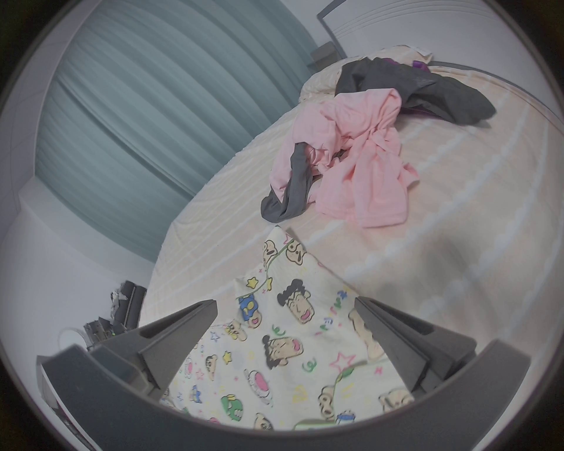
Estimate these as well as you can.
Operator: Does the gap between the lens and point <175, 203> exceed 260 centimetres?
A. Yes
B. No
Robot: B
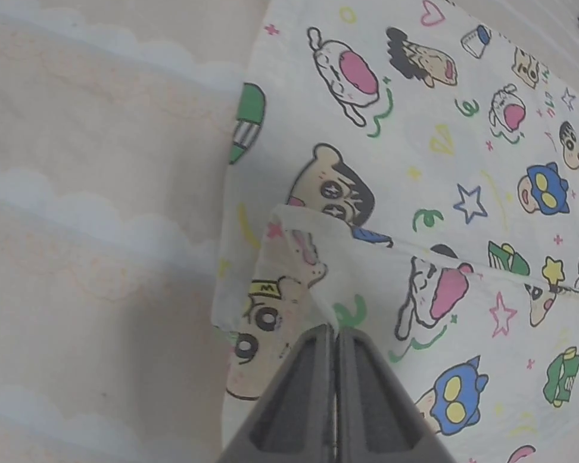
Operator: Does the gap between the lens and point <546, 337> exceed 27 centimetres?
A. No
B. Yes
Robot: A
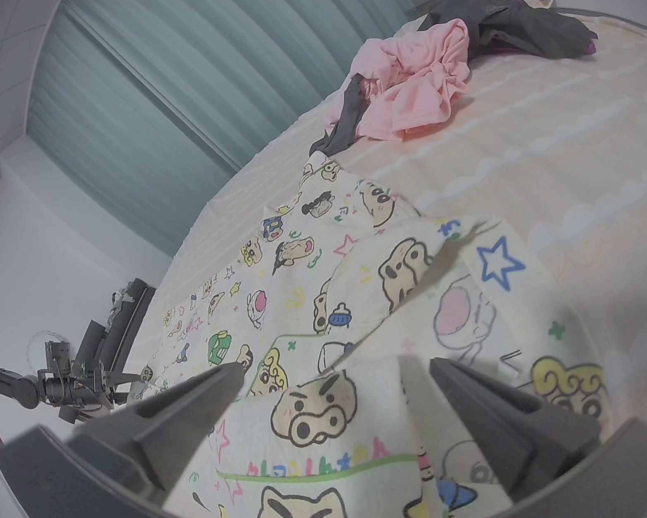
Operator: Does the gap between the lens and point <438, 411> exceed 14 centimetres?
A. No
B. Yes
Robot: A
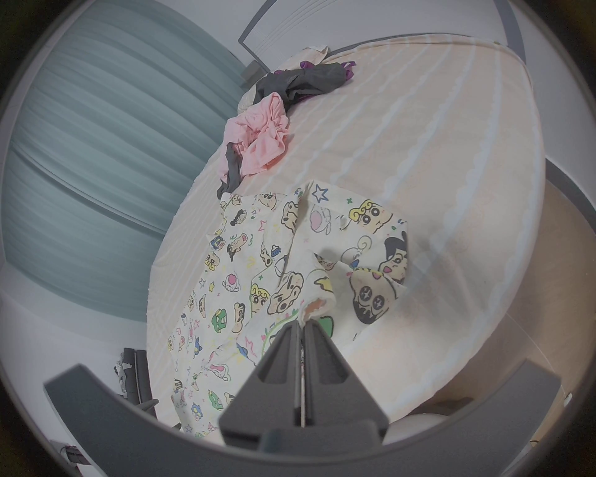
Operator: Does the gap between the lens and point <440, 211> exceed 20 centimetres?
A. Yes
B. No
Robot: B
